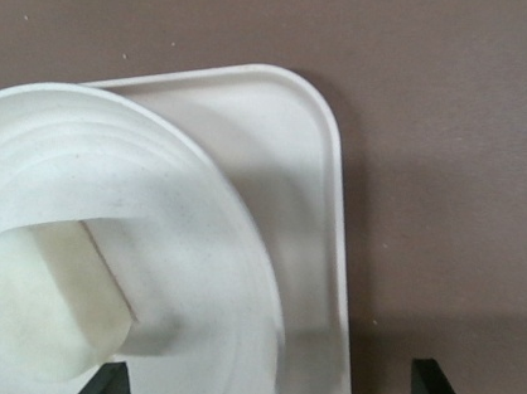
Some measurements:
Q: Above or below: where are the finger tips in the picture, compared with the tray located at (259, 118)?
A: The finger tips appear below the tray located at (259, 118) in the picture.
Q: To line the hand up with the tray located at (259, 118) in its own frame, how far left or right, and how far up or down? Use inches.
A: Shift 0.3 in left and 3.4 in up.
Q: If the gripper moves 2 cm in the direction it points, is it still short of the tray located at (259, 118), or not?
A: yep
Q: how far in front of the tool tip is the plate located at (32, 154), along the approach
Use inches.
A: Looks like 2.8 in.
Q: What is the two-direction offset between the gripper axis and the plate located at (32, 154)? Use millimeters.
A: You'd move 115 mm left and 70 mm up.
